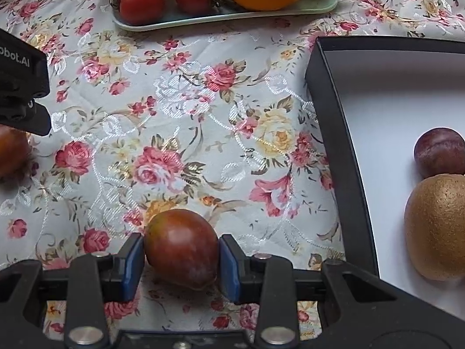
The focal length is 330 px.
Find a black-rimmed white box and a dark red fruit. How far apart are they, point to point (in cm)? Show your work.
Black-rimmed white box: pixel (378, 92), depth ≈ 19.3 cm
Dark red fruit: pixel (180, 245), depth ≈ 12.2 cm
Difference across the image ≈ 15.6 cm
Depth difference = 19.3 − 12.2 = 7.1 cm
Total distance = √(difference across the image² + depth difference²) = √(15.6² + 7.1²) = 17.1 cm
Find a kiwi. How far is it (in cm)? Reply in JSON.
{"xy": [446, 211], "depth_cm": 12.3}
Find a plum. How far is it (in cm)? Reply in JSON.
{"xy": [439, 149], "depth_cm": 14.8}
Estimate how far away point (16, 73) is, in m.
0.107
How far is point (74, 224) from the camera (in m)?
0.185
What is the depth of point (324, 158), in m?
0.184
